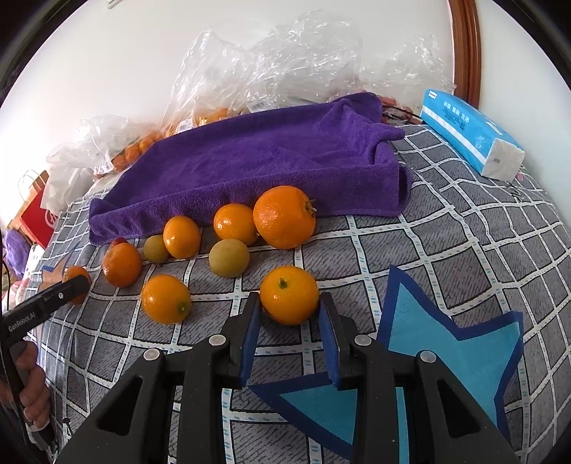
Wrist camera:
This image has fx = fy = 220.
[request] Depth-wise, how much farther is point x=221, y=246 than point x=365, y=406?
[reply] 0.097m
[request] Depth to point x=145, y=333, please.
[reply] 0.121m
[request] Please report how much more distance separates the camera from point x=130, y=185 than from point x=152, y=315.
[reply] 0.128m
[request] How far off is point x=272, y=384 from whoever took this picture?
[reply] 0.094m
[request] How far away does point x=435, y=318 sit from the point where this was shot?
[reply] 0.103m
